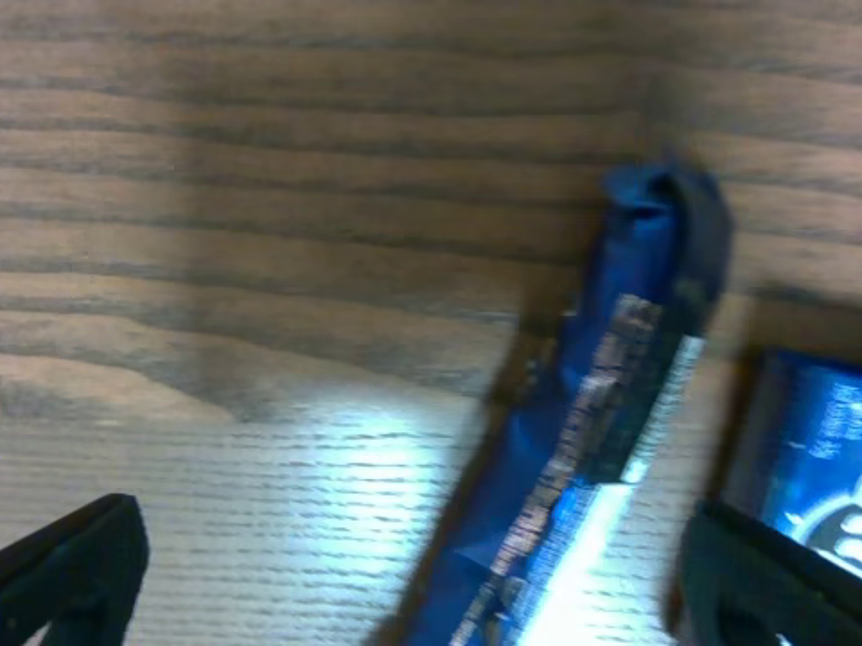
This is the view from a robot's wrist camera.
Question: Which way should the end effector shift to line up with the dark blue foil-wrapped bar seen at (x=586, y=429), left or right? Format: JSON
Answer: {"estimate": "right"}

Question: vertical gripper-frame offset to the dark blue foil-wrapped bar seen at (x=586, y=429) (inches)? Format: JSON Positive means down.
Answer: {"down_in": -0.3}

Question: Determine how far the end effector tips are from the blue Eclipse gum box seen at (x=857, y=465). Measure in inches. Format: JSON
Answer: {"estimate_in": 3.5}

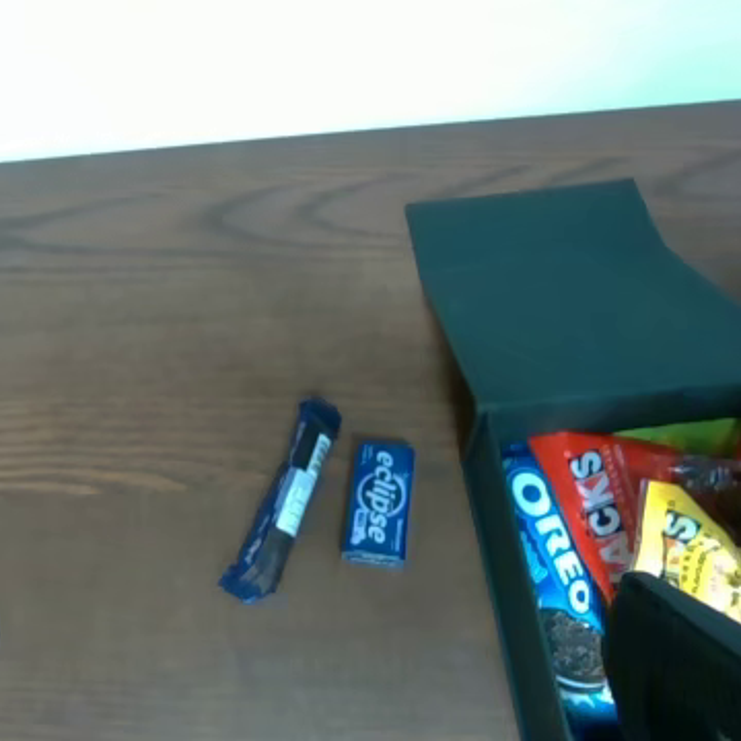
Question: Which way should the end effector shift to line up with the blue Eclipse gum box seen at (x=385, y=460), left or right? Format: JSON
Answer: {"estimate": "right"}

